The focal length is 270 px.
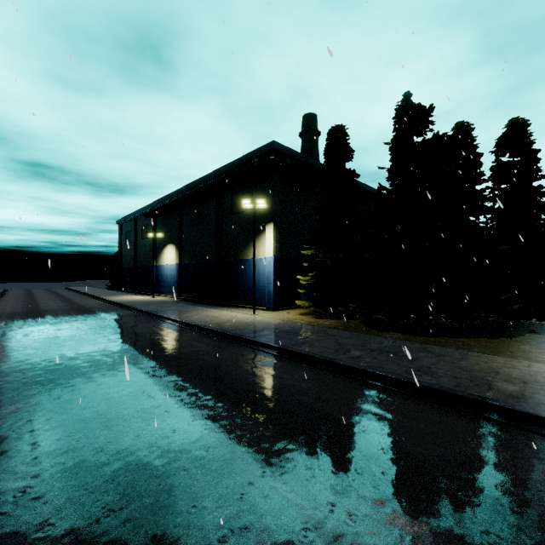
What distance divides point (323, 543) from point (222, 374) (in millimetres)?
6676

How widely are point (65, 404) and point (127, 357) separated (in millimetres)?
4418

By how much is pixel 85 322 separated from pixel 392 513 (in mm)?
23063

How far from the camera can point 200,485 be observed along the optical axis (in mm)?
4613

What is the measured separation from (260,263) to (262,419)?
2167cm

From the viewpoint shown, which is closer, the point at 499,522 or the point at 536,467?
the point at 499,522

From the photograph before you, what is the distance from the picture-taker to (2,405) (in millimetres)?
7469

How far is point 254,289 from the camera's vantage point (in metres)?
23.9

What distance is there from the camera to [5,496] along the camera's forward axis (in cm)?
439

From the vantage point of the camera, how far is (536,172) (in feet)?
58.2

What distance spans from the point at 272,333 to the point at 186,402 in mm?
8194

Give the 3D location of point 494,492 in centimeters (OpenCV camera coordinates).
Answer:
(363, 360, 446)

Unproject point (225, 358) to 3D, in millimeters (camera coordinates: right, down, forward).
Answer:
(-2016, 3687, 11625)

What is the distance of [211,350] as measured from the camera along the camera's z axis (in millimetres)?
12945

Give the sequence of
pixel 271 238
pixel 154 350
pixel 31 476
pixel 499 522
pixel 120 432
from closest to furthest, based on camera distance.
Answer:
pixel 499 522 < pixel 31 476 < pixel 120 432 < pixel 154 350 < pixel 271 238

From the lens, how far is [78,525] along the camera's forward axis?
388 centimetres

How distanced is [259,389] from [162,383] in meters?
3.26

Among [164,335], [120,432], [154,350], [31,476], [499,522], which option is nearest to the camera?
[499,522]

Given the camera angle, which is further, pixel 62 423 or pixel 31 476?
pixel 62 423

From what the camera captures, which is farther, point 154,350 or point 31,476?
point 154,350

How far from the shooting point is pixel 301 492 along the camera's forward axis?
14.6ft

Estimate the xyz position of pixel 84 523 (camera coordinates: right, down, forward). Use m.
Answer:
(-2.70, 3.61, 3.92)

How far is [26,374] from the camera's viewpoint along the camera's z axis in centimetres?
985
